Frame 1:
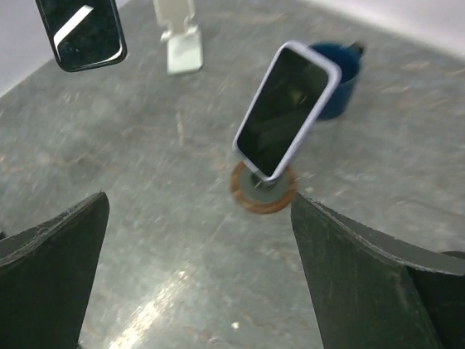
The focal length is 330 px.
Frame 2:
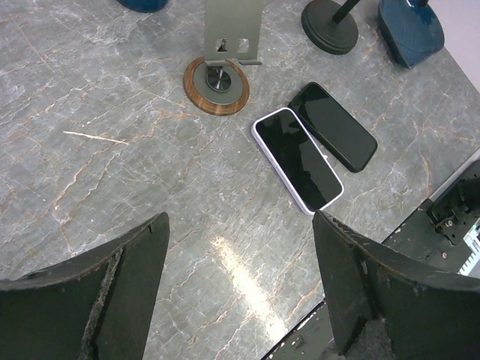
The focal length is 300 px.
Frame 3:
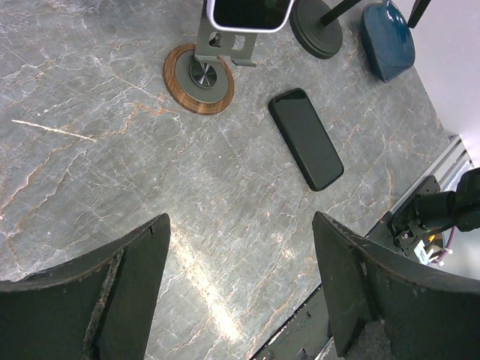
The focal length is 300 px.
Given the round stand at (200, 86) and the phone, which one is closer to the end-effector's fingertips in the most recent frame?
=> The round stand
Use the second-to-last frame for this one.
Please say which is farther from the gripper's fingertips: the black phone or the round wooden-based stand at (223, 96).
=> The black phone
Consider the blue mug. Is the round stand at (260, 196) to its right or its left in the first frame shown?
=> Left
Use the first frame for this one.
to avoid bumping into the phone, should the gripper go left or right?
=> Left
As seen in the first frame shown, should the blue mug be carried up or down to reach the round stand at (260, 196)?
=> Down
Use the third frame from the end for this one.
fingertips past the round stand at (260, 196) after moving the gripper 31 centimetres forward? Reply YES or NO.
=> YES
